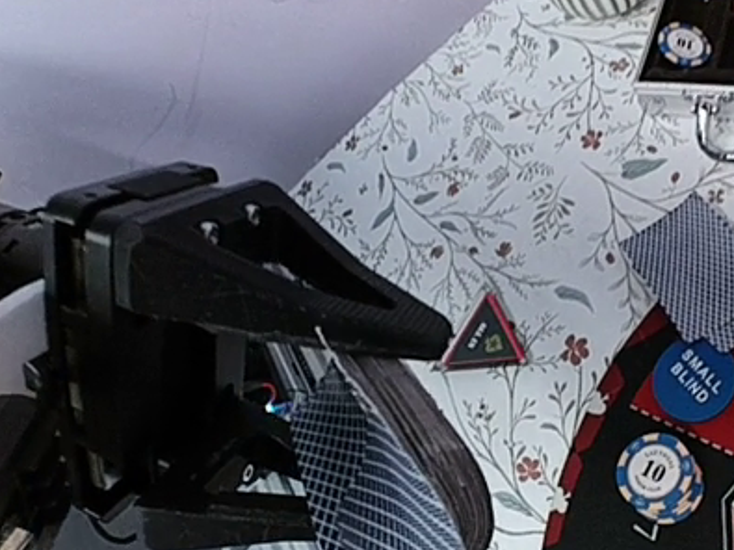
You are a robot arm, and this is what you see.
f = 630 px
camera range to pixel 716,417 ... 29.0 centimetres
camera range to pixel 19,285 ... 17.4 centimetres
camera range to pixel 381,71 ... 66.8 centimetres
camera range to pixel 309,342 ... 14.6 centimetres
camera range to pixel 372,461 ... 14.4 centimetres
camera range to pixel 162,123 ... 61.0 centimetres
